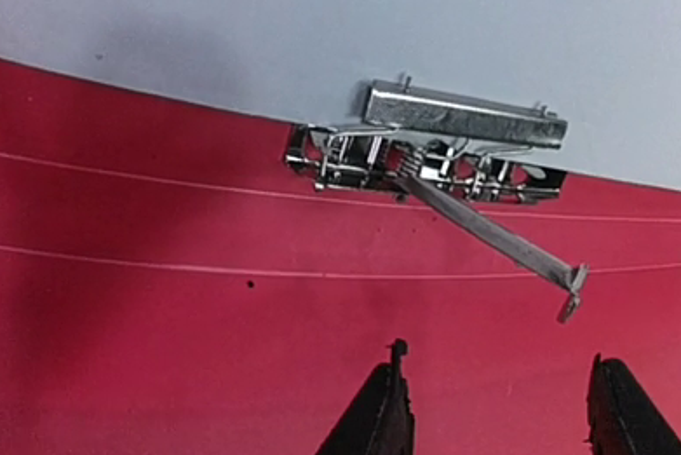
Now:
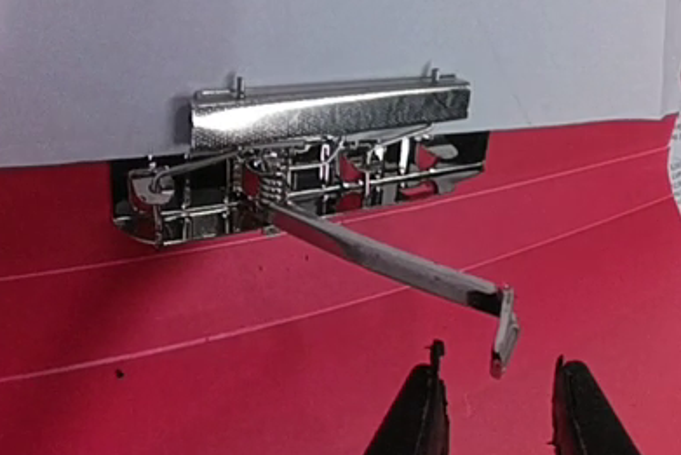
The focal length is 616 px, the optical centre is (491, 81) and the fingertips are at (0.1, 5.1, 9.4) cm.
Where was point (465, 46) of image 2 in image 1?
[565, 96]
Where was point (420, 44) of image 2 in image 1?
[533, 87]
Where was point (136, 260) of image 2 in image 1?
[294, 197]
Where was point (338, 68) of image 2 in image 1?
[476, 90]
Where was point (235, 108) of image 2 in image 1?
[403, 97]
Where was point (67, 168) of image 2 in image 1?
[265, 115]
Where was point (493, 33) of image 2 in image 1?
[581, 87]
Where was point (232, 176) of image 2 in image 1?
[383, 152]
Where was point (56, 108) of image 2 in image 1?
[271, 70]
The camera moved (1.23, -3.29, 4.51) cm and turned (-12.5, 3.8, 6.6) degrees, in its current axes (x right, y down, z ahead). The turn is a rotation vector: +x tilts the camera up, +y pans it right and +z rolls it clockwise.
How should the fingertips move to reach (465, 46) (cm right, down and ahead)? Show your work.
In image 1: (565, 96)
Lens distortion: small
Corrected for the turn = (565, 96) rotated by (12.5, -3.8, -6.6) degrees = (518, -46)
Parallax in y = -46 - 46 = -92 px
Pixels from centre = -46 - 81 = -127 px
Depth = (focal length * move down - pixels from centre * move ahead) / parallax = (616 * (-3.29) - (-127) * 4.51) / (-92) = (-2026.64 - (-572.77)) / (-92) = -1453.87 / (-92) = 15.8 cm
Right of the camera = (x - centre x) * depth / focal length = (465 - 491) * 15.8 / 616 = -0.7 cm
Down from the camera = (y - centre y) * depth / focal length = (46 - 81) * 15.8 / 616 = -0.9 cm
Offset = (right, down, depth) - fingertips = (-0.7, -0.9, 15.8) - (0.1, 5.1, 9.4) = (-0.8, -6.0, 6.4) cm
Between the fingers? no
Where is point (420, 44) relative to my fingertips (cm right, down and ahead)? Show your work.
In image 1: (533, 87)
Lens distortion: small
Corrected for the turn = (533, 87) rotated by (12.5, -3.8, -6.6) degrees = (485, -52)
Parallax in y = -52 - 44 = -96 px
Pixels from centre = -52 - 81 = -133 px
Depth = (focal length * move down - pixels from centre * move ahead) / parallax = (616 * (-3.29) - (-133) * 4.51) / (-96) = (-2026.64 - (-599.83)) / (-96) = -1426.81 / (-96) = 14.9 cm
Right of the camera = (x - centre x) * depth / focal length = (420 - 491) * 14.9 / 616 = -1.7 cm
Down from the camera = (y - centre y) * depth / focal length = (44 - 81) * 14.9 / 616 = -0.9 cm
Offset = (right, down, depth) - fingertips = (-1.7, -0.9, 14.9) - (0.1, 5.1, 9.4) = (-1.8, -6.0, 5.5) cm
Between the fingers? no
